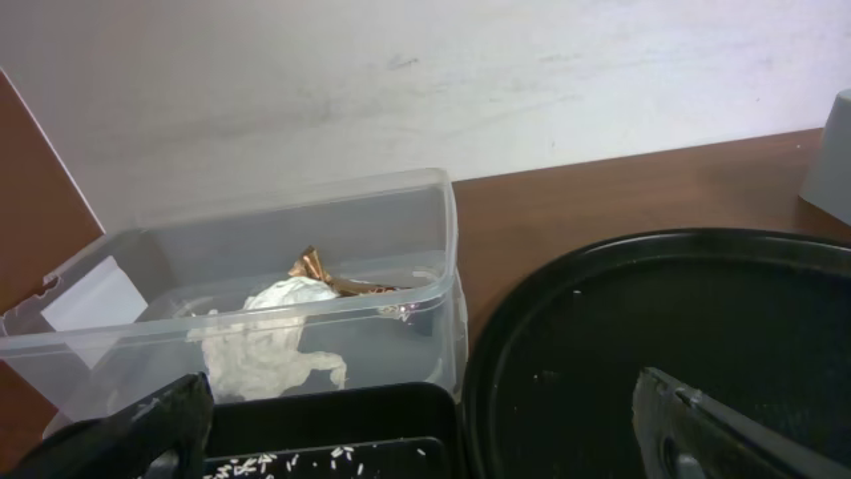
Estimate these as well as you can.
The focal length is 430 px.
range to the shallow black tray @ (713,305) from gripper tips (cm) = 32.3
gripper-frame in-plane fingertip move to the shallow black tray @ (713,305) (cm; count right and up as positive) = 22.1, -11.7
